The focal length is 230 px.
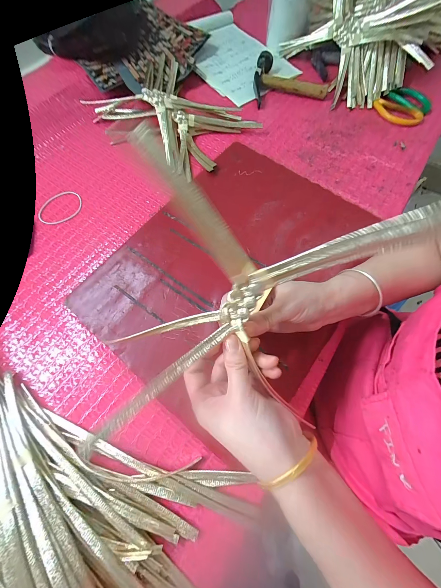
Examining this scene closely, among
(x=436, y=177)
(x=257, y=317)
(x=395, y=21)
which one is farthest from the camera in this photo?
(x=436, y=177)

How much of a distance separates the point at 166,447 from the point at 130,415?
0.187 feet

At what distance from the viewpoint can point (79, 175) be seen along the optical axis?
415mm

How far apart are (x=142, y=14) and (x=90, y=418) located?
82.9 centimetres

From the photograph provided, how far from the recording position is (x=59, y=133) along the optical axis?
1.459ft

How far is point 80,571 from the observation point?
19.8 cm

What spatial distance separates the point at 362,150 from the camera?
42.7 centimetres

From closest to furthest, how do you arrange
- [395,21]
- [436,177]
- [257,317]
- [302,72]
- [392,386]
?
[257,317]
[392,386]
[395,21]
[302,72]
[436,177]

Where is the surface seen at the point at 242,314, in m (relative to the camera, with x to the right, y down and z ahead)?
(0.018, 0.017, 0.180)

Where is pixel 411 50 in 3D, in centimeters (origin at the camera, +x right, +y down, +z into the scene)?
(35.2, -44.9, 41.7)

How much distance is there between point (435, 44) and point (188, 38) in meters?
0.502

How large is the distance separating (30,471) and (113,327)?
0.521 feet

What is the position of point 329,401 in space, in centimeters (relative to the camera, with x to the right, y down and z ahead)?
(17.7, 17.4, 36.6)

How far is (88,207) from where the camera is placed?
1.272 feet

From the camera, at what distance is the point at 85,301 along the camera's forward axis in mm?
303

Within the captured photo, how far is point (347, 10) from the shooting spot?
0.414m

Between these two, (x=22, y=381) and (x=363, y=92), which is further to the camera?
(x=363, y=92)

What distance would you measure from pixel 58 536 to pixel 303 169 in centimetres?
57.4

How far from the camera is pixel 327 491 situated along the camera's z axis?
0.523 feet

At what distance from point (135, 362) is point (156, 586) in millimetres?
207

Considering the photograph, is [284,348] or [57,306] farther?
[57,306]

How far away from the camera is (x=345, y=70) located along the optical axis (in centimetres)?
44.8

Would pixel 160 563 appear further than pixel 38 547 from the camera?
Yes
